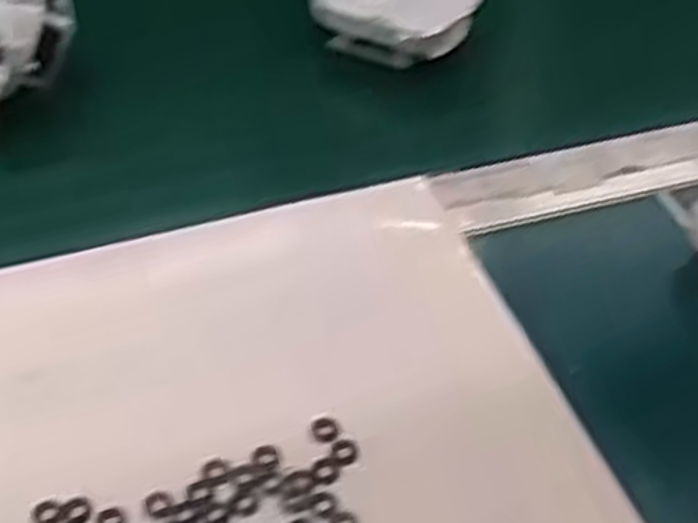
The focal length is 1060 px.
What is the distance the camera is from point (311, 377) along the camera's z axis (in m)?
0.404

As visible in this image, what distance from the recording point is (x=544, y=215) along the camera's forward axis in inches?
18.69

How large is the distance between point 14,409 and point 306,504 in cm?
11.7

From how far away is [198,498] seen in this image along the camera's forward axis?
1.202ft

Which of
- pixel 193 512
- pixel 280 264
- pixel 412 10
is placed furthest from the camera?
pixel 412 10

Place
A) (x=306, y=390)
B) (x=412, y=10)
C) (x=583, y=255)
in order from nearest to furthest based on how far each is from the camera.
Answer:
(x=306, y=390)
(x=583, y=255)
(x=412, y=10)

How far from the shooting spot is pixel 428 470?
377mm

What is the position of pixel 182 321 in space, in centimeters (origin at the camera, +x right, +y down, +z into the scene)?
(-6.7, 2.4, 42.2)

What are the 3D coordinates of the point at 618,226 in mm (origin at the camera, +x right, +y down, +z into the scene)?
(122, -16, 485)

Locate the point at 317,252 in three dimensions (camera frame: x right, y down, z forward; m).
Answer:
(-0.013, -0.004, 0.445)

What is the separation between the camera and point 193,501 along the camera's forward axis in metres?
0.366

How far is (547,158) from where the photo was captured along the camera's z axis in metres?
0.488

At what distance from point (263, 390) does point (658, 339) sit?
6.76 inches

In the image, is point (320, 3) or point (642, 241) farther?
point (320, 3)

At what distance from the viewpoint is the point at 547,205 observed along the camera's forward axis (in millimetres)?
476

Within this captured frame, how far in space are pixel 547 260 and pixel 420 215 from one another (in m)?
0.066

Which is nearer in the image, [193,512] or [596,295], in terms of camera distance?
[193,512]

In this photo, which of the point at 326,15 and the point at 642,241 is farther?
the point at 326,15

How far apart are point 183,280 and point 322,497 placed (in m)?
0.117

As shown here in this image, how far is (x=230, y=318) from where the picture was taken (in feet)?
1.389

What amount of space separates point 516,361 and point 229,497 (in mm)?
123

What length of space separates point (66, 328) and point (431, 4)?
0.810ft

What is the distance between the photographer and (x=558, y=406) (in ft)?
1.298
